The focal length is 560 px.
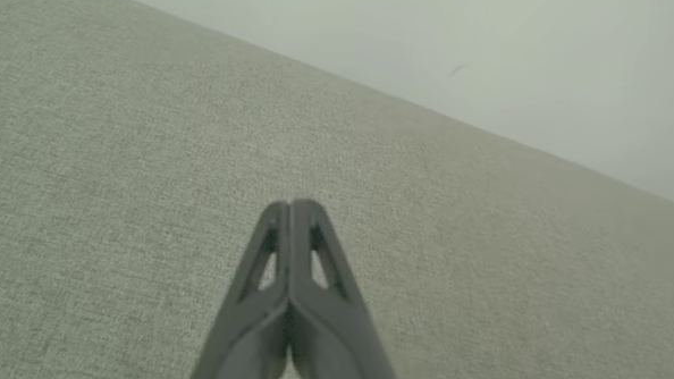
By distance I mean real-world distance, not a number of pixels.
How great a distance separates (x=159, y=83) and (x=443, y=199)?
19.4 centimetres

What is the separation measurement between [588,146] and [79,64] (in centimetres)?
63.6

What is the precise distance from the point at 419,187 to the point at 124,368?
0.733 feet

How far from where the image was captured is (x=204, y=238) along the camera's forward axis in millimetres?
247

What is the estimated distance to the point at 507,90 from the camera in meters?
0.687

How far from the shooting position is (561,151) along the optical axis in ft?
2.423

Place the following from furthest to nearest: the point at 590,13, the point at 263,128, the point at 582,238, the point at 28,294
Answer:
the point at 590,13, the point at 582,238, the point at 263,128, the point at 28,294

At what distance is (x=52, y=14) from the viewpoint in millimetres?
360

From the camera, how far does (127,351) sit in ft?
0.636

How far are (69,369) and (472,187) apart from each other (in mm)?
291

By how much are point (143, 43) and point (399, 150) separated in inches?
7.69

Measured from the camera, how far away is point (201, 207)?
260mm

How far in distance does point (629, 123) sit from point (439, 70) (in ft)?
0.842

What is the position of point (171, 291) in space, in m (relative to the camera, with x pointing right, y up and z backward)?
(-0.068, -0.042, -0.219)

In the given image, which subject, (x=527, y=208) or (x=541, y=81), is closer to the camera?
(x=527, y=208)

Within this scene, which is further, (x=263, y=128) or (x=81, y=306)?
(x=263, y=128)

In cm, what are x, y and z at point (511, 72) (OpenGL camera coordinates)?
(20.5, 14.0, -67.4)

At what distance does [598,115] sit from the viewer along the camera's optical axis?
71.3 cm

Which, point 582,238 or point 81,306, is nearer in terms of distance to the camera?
point 81,306

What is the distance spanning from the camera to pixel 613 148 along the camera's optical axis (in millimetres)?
739

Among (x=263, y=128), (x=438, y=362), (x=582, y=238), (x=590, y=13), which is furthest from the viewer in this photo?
(x=590, y=13)

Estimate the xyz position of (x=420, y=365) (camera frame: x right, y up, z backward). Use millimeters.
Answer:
(37, -78, -246)

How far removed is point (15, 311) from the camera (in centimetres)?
18.6
